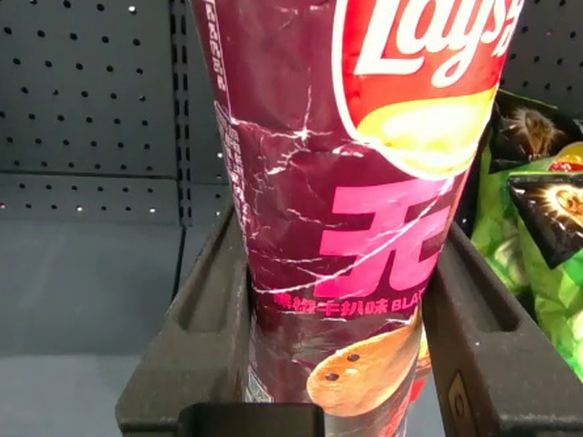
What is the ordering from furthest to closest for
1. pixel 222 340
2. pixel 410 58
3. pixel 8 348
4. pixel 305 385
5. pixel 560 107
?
pixel 560 107 > pixel 8 348 > pixel 305 385 > pixel 222 340 > pixel 410 58

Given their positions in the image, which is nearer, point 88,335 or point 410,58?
point 410,58

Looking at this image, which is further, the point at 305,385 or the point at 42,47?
the point at 42,47

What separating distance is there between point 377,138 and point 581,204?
36.4cm

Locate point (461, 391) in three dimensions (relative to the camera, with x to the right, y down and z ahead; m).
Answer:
(0.031, 0.032, 0.078)

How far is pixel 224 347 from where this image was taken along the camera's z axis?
0.250 ft

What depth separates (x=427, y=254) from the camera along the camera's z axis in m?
0.08

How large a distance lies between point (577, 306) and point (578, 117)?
21.4 cm

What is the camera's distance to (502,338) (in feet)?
0.25

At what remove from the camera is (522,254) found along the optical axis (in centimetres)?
41.3

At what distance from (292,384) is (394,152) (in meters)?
0.07

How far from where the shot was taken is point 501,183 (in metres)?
0.41

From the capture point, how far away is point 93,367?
33.7 centimetres

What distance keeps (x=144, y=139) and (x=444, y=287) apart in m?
0.38

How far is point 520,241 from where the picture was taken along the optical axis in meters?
0.41

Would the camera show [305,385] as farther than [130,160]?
No

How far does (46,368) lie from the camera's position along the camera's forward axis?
13.11 inches

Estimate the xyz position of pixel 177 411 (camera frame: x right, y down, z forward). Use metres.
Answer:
(-0.017, 0.029, 0.065)

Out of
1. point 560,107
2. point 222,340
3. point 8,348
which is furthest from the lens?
point 560,107

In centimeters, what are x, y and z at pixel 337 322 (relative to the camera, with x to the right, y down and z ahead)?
(0.9, 2.2, 9.0)

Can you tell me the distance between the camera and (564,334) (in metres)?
0.34

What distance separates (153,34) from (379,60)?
1.144 feet

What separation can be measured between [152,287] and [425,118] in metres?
0.38
